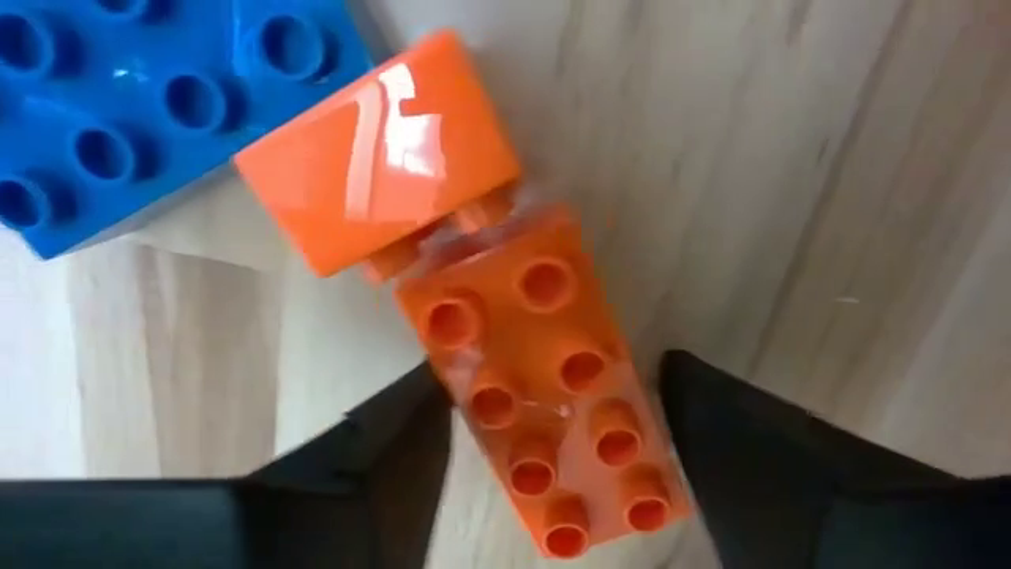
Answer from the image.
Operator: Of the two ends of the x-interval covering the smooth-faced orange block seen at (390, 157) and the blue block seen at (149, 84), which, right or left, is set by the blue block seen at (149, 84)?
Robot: Left
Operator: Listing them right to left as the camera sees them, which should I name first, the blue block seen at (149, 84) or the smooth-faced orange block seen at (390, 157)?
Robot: The smooth-faced orange block
